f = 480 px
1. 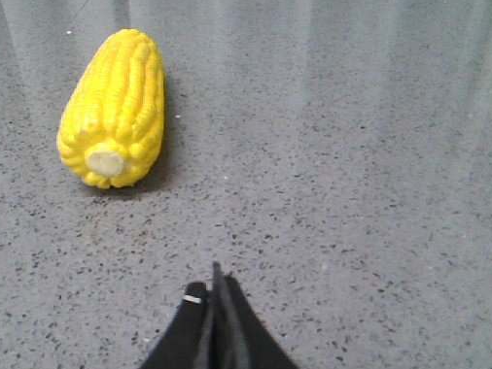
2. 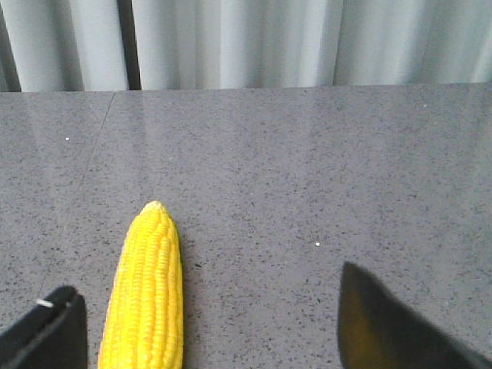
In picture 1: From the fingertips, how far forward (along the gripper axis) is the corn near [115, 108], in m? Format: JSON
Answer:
{"value_m": 0.126}
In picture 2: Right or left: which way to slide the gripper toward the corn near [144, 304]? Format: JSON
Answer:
{"value": "left"}
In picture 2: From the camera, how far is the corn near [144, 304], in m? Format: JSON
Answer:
{"value_m": 0.304}
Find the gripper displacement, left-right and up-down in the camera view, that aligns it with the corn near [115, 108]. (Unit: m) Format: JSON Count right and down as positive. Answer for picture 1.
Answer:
{"right_m": -0.047, "down_m": -0.026}
